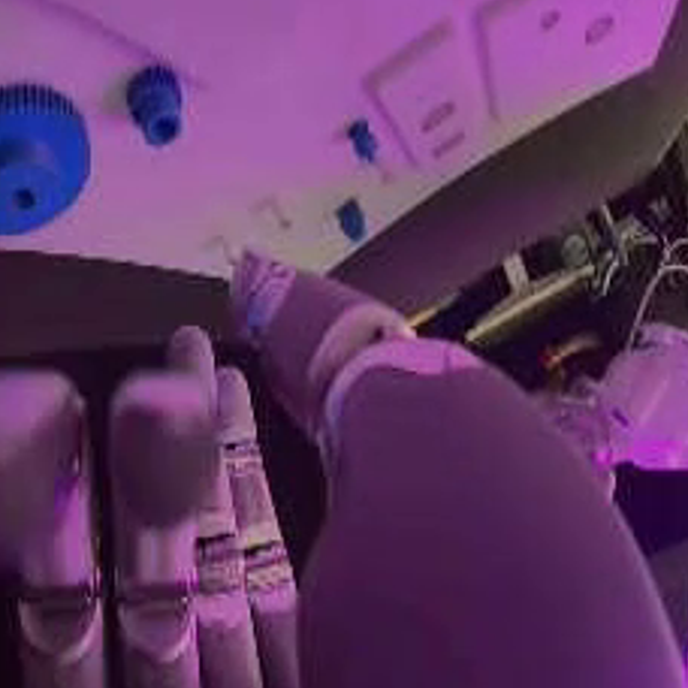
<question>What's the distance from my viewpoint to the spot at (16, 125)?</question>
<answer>11.3 cm</answer>
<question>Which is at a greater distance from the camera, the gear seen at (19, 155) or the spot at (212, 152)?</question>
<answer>the spot at (212, 152)</answer>
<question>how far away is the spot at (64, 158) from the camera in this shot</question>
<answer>13.5 cm</answer>
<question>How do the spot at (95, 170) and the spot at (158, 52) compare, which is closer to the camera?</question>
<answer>the spot at (158, 52)</answer>
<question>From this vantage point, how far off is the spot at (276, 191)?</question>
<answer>26.4 cm</answer>
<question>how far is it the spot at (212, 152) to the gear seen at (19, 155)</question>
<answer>10.1 cm</answer>
